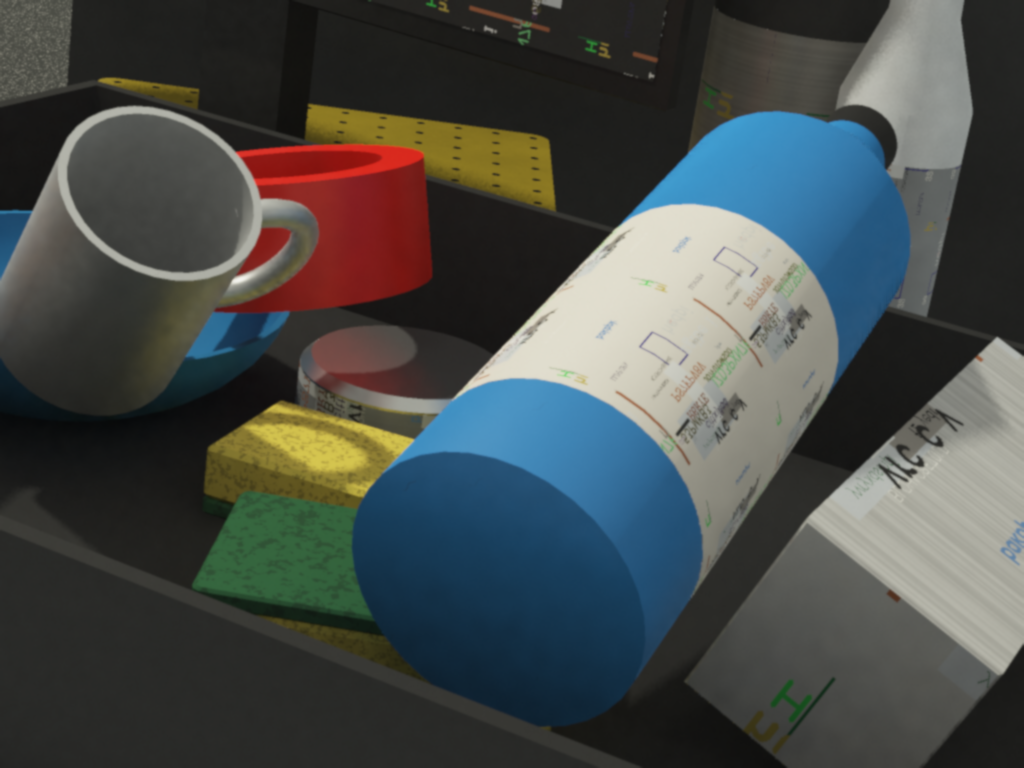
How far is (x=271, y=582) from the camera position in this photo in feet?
2.030

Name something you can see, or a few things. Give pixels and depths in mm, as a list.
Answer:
- bottle (635,419): 559 mm

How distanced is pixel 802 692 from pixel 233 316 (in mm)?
353

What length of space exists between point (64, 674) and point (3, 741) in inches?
1.36

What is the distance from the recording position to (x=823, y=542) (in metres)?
0.592

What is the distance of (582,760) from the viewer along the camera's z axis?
49.0 cm

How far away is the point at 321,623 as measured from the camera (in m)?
0.610

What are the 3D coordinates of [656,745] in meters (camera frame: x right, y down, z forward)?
(0.045, 0.112, 0.641)

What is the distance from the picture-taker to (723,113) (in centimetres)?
97.7

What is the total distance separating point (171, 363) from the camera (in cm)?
72.6

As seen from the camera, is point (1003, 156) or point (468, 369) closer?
point (468, 369)

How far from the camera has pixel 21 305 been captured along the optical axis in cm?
70.7

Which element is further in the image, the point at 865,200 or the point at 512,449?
the point at 865,200

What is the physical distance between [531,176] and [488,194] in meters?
0.319

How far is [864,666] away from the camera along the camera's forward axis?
59.6 cm

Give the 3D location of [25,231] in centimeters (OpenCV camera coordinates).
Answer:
(-16.5, -5.2, 70.5)

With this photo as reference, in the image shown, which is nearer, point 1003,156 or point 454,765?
point 454,765

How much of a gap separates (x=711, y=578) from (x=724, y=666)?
0.457 ft
